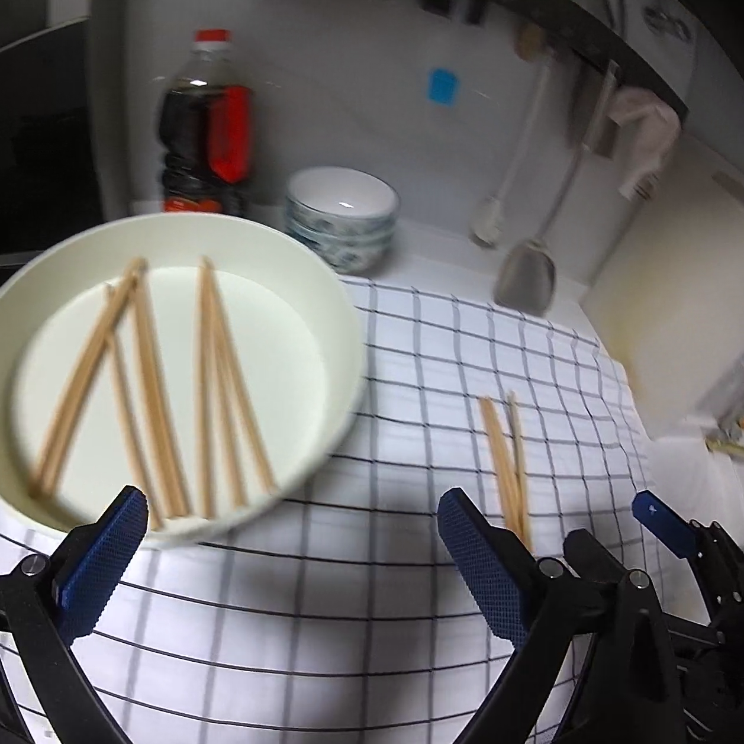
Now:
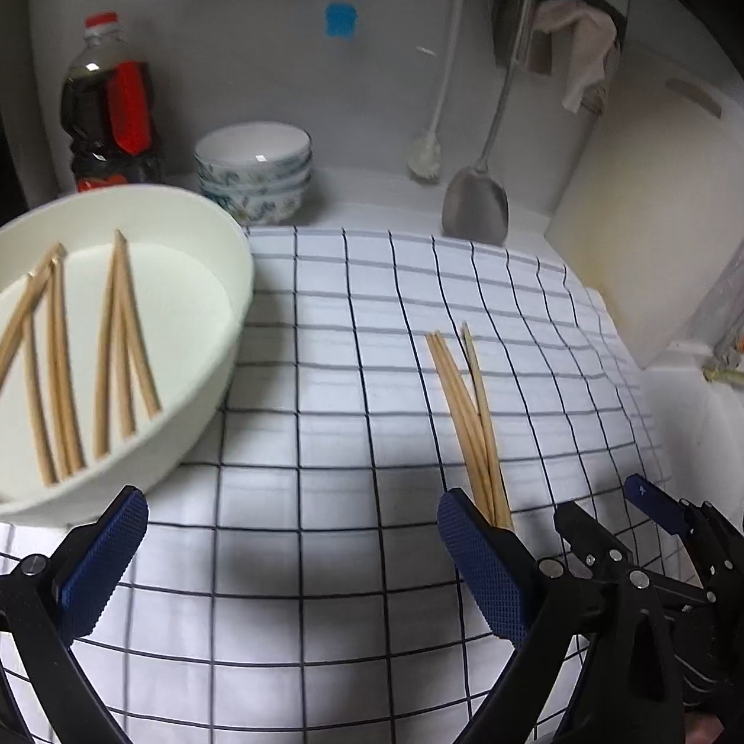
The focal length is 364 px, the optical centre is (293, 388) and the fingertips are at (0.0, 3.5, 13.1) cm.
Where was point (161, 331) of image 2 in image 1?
[259, 371]
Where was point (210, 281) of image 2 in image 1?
[300, 326]
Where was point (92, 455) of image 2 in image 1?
[197, 493]
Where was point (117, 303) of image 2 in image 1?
[212, 333]
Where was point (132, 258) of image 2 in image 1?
[221, 288]
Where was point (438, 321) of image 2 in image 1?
[489, 386]
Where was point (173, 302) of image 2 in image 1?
[267, 342]
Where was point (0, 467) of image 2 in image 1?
[85, 485]
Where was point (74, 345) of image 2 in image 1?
[167, 370]
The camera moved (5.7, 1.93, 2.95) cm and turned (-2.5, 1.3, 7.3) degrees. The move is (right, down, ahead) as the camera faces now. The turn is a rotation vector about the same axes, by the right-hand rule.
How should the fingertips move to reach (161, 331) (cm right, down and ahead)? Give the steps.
Match in image 1: (259, 371)
Lens distortion: too large to triangulate
Depth by eye ≈ 24.2 cm
Right of the camera ≈ -9.3 cm
Down from the camera ≈ -4.0 cm
Offset = (right, down, depth) − fingertips = (-9.3, -4.0, 24.2) − (0.0, 3.5, 13.1) = (-9.3, -7.5, 11.1) cm
Between the fingers? no
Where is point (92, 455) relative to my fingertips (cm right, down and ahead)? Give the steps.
Match in image 1: (197, 493)
Lens distortion: too large to triangulate
Depth by eye ≈ 18.5 cm
Right of the camera ≈ -11.6 cm
Down from the camera ≈ 3.9 cm
Offset = (right, down, depth) − fingertips = (-11.6, 3.9, 18.5) − (0.0, 3.5, 13.1) = (-11.6, 0.4, 5.4) cm
Between the fingers? no
